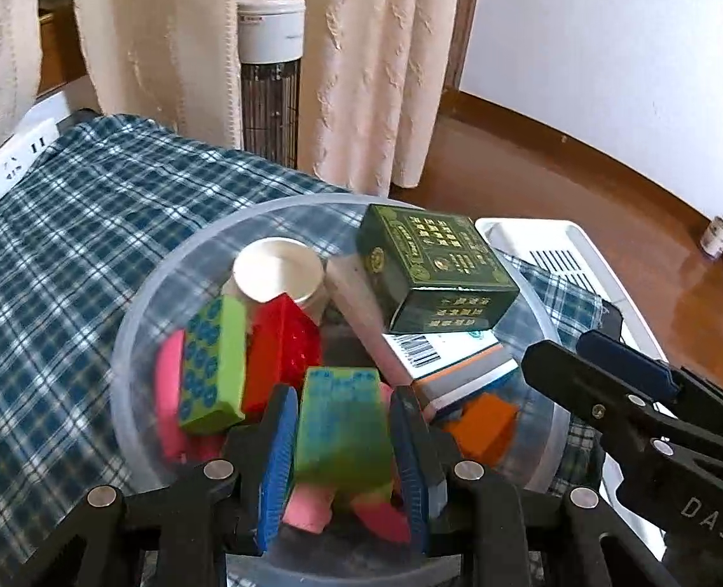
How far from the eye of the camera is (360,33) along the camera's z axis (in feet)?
2.752

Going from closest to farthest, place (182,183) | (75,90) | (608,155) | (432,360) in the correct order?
(432,360) < (182,183) < (75,90) < (608,155)

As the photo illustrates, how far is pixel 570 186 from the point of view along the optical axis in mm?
1958

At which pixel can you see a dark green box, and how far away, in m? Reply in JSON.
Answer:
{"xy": [435, 263], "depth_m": 0.181}

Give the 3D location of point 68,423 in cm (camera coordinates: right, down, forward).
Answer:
(-15.7, 7.1, 15.9)

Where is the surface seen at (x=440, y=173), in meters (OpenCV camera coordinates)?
(0.377, -0.565, 1.773)

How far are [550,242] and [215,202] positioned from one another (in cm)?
45.5

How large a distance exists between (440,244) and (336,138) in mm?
849

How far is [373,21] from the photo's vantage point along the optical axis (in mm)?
852

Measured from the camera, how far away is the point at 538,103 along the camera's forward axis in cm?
205.6

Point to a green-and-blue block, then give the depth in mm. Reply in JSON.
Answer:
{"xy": [340, 429], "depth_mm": 108}

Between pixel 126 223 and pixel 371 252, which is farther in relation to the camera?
pixel 126 223

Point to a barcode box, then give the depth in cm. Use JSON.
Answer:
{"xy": [442, 359], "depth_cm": 18.3}

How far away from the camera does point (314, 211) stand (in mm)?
256

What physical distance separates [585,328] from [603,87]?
236.2cm

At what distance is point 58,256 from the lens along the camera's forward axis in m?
0.234

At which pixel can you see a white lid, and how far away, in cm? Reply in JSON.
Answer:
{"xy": [276, 270], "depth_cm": 21.6}

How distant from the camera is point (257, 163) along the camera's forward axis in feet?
1.069

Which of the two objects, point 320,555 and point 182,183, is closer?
point 320,555

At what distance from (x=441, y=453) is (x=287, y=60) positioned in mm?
592

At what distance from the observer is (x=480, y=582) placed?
48 mm

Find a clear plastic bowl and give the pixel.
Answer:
[130, 371]

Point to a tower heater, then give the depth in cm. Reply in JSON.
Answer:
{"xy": [270, 79], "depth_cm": 53.0}
